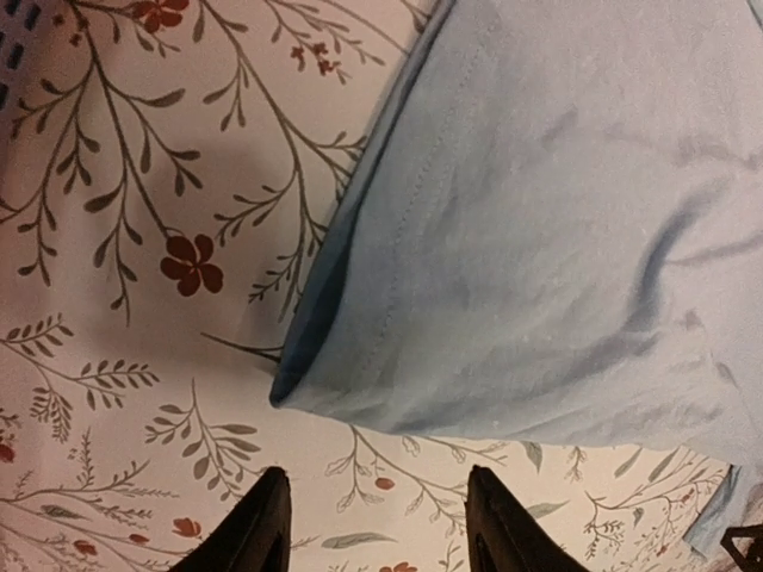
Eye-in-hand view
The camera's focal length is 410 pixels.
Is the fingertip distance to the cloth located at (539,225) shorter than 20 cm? Yes
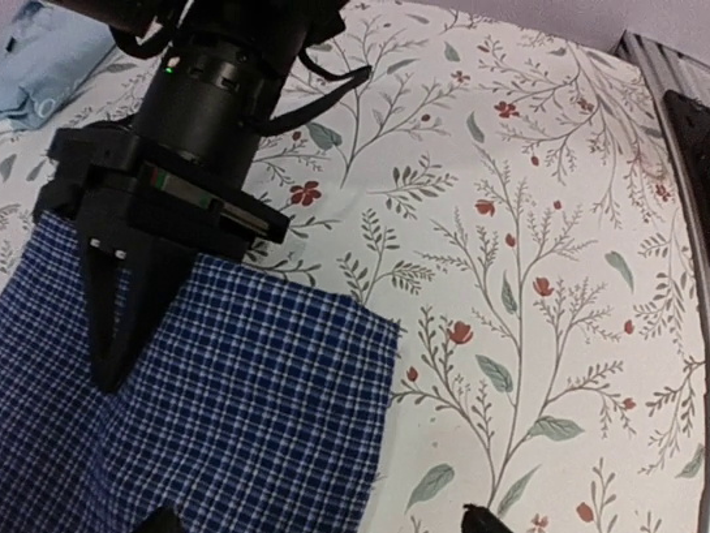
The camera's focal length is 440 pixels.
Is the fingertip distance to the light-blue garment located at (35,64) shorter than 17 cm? No
